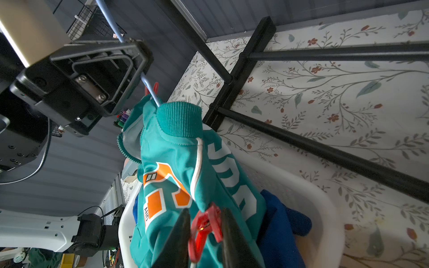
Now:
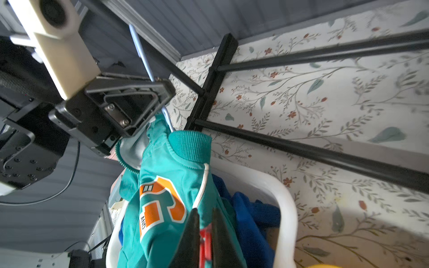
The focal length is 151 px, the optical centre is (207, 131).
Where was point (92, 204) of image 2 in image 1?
[104, 173]
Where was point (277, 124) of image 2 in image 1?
[314, 126]
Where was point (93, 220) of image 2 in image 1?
[104, 188]
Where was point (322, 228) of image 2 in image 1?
[354, 247]
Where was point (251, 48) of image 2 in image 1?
[291, 37]
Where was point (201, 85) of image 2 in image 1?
[229, 71]
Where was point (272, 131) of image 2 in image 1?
[305, 132]
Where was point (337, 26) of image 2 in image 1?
[410, 19]
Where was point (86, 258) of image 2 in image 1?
[98, 222]
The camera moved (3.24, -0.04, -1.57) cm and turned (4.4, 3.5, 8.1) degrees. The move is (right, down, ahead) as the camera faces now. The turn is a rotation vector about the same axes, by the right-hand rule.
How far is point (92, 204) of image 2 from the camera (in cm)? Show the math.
In image 1: (104, 173)
Lens distortion: small, but non-square pixels can throw off triangulation
Depth: about 67.1 cm
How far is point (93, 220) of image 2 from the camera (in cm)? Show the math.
In image 1: (104, 188)
Lens distortion: small, but non-square pixels can throw off triangulation
Depth: about 68.4 cm
